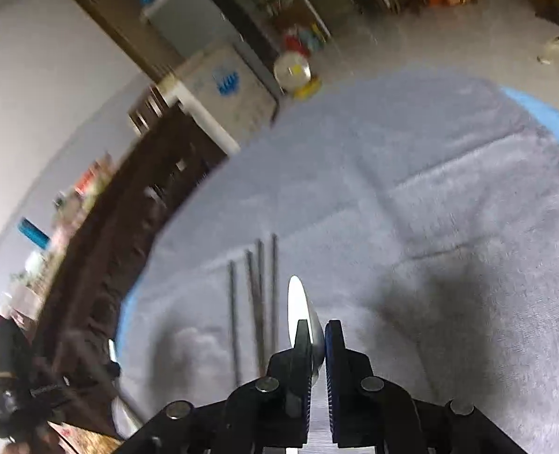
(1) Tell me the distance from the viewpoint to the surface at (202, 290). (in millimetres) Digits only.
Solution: 450
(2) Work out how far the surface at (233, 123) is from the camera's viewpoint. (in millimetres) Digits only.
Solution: 1922
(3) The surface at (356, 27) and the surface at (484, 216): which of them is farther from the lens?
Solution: surface at (356, 27)
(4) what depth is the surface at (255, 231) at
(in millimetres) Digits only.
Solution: 452
